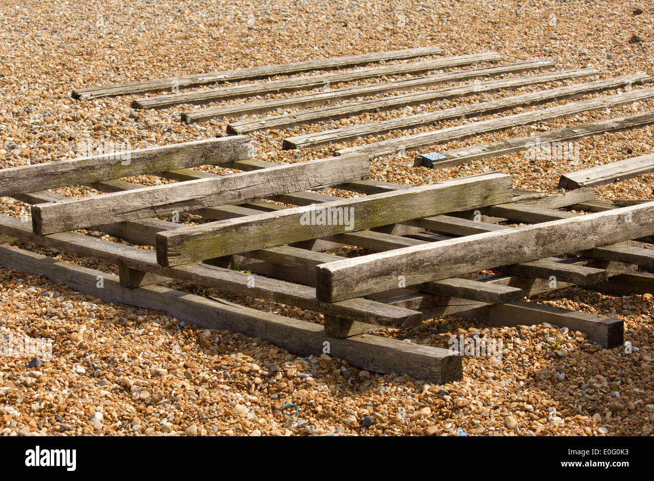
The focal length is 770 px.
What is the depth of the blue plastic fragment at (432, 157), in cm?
834.4
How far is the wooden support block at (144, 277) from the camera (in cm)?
553.5
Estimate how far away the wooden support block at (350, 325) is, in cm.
463.7
